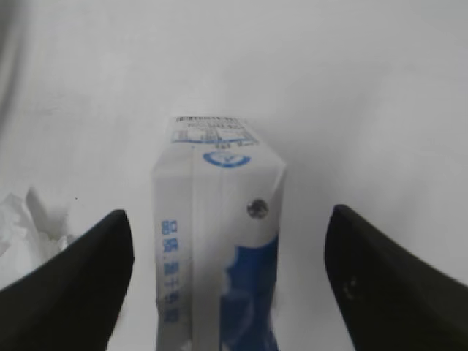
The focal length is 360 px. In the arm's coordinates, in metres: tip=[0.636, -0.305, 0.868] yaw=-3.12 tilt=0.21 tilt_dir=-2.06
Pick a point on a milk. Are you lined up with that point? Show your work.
Milk: at (211, 183)
Going straight down, the gripper lands at: (232, 237)
Offset right in the picture ≈ -0.007 m
Offset up in the picture ≈ 0.025 m
Picture right, in the arm's axes = (cos(yaw), sin(yaw)) = (cos(-3.12), sin(-3.12)) = (-1.000, -0.022)
Picture up, in the arm's axes = (-sin(yaw), cos(yaw)) = (0.022, -1.000)
Move = offset right × picture right + offset up × picture up = -0.007 × (-1.000, -0.022) + 0.025 × (0.022, -1.000) = (0.008, -0.025) m
New position = tip + move = (0.636, -0.305) + (0.008, -0.025) = (0.644, -0.330) m
Distance to move = √(0.008² + (-0.025)²) = 0.026 m
Lined up (within 0.02 m)? 0.026 ≥ 0.02, so no
